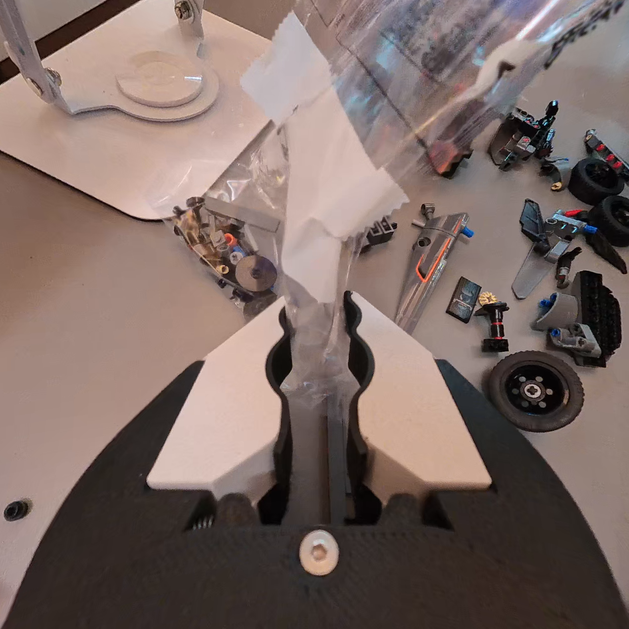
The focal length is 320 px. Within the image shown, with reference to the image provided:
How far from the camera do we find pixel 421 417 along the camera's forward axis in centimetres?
7.4

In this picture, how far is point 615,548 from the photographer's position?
16.5cm

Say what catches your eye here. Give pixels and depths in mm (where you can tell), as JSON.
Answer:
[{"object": "clear plastic bag", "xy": [395, 83]}, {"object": "beige table", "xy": [42, 361], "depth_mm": 170}, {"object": "long grey panel", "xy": [430, 261], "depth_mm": 218}]

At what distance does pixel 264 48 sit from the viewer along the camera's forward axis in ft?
1.006

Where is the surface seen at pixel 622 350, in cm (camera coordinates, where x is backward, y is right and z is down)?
(-22.1, 21.7, 2.7)

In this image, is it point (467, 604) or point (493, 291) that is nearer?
point (467, 604)

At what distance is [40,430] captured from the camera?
0.513 ft

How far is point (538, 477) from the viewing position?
0.199 ft

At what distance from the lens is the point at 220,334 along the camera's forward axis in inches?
7.44

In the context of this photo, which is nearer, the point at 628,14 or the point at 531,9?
the point at 531,9

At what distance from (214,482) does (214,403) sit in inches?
0.84

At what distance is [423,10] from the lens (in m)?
0.067

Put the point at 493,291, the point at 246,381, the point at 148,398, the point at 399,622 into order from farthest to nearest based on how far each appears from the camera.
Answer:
the point at 493,291 > the point at 148,398 > the point at 246,381 > the point at 399,622

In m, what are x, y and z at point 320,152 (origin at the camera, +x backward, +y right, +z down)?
(-0.083, 0.002, -0.040)

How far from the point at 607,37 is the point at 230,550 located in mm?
666

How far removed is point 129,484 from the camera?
0.062 m

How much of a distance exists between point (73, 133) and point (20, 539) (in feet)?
0.806

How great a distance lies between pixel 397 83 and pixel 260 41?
323 millimetres
